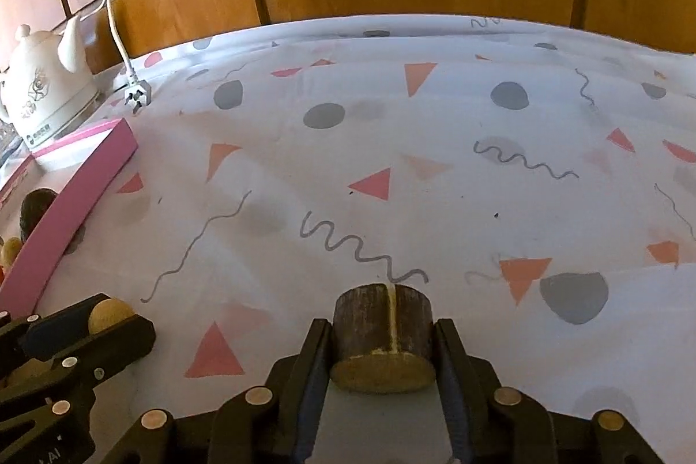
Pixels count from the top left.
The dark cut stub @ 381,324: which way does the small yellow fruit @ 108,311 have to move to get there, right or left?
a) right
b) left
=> a
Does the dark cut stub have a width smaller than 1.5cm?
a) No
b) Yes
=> a
